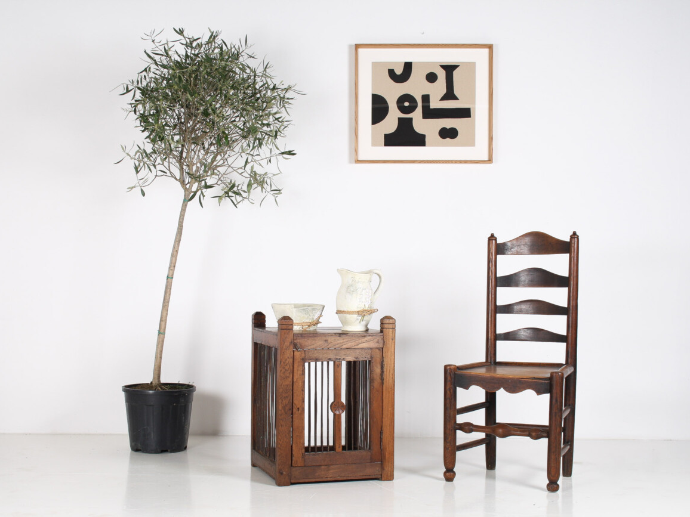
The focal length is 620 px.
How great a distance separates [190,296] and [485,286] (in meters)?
1.61

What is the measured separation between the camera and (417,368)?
11.2ft

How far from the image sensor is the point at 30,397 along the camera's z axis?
333cm

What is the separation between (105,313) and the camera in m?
3.39

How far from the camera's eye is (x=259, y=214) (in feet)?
11.2

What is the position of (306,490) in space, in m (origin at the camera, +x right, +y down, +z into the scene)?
(-0.15, 0.88, 2.36)

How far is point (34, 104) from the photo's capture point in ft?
11.2

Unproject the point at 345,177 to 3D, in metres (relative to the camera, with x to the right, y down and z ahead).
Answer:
(0.00, -0.44, 3.42)

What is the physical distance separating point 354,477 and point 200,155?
1.87m

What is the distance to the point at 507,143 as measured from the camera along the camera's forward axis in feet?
11.2

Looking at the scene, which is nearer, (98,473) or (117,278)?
(98,473)

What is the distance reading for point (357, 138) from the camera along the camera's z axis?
3.39m

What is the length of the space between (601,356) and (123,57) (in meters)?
3.08

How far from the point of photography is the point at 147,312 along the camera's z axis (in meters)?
3.39

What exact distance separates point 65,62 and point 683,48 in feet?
11.1

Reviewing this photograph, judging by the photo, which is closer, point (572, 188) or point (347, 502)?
point (347, 502)

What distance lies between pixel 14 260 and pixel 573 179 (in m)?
3.08

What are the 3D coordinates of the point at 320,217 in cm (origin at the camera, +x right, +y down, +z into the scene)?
(-13, -22, 342)

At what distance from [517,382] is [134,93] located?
2.21 metres

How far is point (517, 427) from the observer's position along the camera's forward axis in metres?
2.45
